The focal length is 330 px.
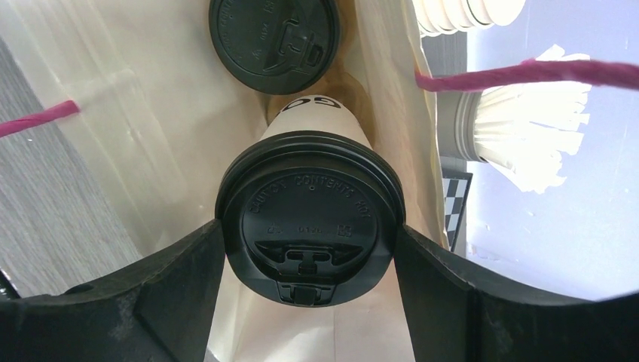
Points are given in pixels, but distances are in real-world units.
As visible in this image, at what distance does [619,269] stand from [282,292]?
70.0 centimetres

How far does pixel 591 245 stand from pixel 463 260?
2.244ft

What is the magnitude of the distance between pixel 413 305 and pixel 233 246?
78mm

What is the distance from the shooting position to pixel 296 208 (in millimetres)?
136

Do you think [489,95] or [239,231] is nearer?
[239,231]

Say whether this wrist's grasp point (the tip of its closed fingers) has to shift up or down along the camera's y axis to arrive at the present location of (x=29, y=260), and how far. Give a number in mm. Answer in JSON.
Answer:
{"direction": "down", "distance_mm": 44}

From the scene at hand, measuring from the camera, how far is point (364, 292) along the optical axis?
6.07 inches

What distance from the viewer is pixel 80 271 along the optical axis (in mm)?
288

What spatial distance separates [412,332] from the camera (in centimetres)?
11.5

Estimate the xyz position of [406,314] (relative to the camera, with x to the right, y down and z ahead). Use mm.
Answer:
(34, 49, 123)

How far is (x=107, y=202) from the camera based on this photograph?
290 millimetres

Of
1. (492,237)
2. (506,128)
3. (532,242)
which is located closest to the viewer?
(506,128)

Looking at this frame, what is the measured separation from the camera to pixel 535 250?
680 mm

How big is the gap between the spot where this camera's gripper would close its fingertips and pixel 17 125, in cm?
24.6

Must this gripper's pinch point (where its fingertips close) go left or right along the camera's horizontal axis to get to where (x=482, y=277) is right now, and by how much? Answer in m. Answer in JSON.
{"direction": "right", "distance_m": 0.044}

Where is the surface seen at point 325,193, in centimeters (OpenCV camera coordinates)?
(0.4, 0.3, 13.2)

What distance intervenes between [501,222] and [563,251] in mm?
122

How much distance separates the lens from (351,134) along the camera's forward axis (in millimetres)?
146

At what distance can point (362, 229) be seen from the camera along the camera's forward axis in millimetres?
140

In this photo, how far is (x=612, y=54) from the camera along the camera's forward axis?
1.544 feet

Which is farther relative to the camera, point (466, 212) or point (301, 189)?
point (466, 212)

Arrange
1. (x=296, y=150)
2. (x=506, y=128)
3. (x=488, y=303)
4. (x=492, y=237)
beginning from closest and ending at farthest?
(x=488, y=303) → (x=296, y=150) → (x=506, y=128) → (x=492, y=237)

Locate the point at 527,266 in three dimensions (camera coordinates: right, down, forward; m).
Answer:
(0.465, 0.178, 0.706)

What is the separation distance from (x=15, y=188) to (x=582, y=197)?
0.777 m

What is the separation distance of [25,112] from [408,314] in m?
0.298

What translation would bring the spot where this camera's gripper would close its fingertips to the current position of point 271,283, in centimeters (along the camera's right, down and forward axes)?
(-1.7, 2.8, 0.1)

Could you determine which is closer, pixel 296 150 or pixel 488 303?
pixel 488 303
